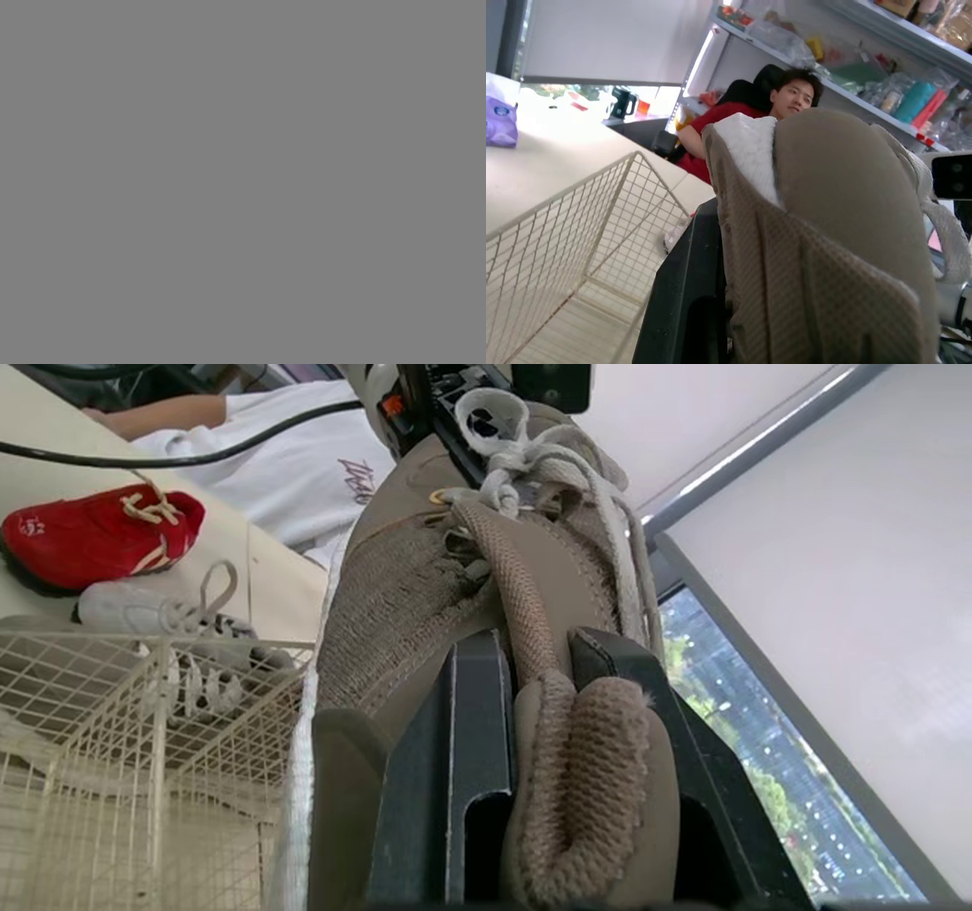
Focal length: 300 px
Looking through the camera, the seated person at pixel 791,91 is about 43.2 inches away.
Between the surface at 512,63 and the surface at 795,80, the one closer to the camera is the surface at 512,63.
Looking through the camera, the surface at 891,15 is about 51.4 inches away.
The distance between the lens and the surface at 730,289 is 2.3 inches.
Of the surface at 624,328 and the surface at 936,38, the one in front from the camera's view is the surface at 624,328.
